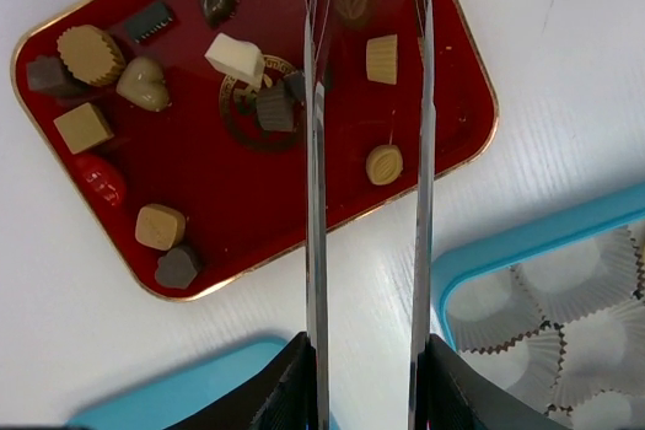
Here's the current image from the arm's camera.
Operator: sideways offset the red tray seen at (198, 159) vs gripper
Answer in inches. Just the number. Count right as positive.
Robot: -4.1
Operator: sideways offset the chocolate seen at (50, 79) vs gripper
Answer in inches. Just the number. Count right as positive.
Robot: -6.7
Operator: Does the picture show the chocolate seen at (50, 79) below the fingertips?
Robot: no
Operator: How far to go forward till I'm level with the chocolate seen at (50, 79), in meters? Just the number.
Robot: 0.168
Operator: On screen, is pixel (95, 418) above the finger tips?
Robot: no
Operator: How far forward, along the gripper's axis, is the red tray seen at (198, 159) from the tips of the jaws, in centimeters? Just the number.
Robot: 16.4
